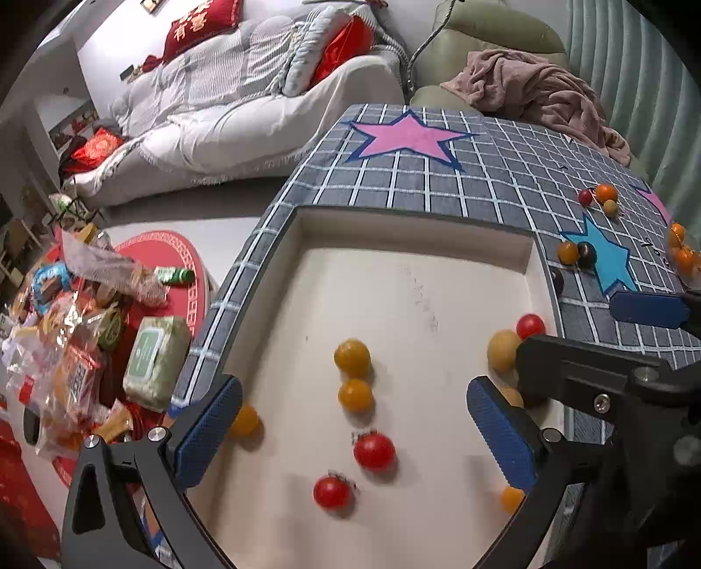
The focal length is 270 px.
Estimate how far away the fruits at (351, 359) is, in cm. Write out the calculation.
Actual size ≈ 2.2 cm
Endpoints: (333, 359), (370, 359)
Size in the image = 370 - 333 = 37 px
Distance = focal length · actual size / size in the image = 270 · 2.2 / 37 = 16.1 cm
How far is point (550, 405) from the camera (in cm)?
12.7
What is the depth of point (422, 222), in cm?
20.5
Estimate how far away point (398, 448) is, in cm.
13.9
